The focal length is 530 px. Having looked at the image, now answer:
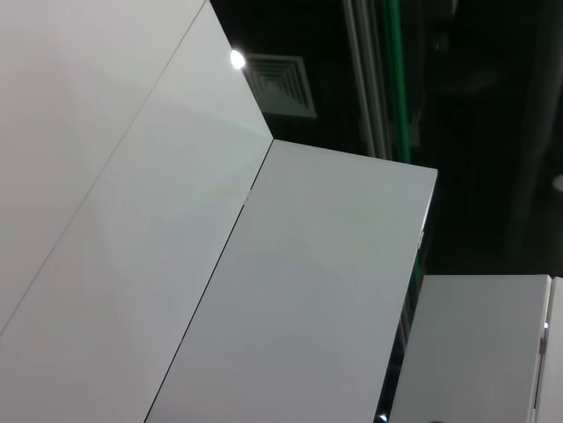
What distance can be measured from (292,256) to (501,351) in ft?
2.594

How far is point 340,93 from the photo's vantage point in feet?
10.832

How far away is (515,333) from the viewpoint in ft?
5.104

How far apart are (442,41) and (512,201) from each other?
5.507 ft

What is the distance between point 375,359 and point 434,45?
2489 millimetres

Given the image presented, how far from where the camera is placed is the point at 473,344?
159.2 cm

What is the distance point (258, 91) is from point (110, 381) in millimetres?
2955

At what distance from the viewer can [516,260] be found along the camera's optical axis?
16.472ft

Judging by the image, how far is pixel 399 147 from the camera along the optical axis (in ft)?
11.208

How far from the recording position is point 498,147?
11.839 feet

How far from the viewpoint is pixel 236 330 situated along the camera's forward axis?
105.2cm

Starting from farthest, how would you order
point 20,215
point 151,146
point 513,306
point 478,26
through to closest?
1. point 478,26
2. point 513,306
3. point 151,146
4. point 20,215

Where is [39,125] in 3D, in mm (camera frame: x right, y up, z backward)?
(-311, 117, -712)

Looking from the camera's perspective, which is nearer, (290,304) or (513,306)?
(290,304)

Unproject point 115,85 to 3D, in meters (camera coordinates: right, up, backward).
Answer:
(-0.244, 0.196, -0.823)

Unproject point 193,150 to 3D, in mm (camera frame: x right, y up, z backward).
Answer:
(-158, 122, -1025)

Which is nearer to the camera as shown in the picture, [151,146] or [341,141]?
[151,146]

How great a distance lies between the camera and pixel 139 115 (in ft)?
2.888

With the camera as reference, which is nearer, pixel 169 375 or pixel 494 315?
pixel 169 375

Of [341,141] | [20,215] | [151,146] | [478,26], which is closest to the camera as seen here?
[20,215]

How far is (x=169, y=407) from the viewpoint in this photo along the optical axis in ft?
3.228

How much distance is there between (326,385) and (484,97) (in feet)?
8.993

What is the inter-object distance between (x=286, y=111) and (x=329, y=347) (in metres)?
2.854
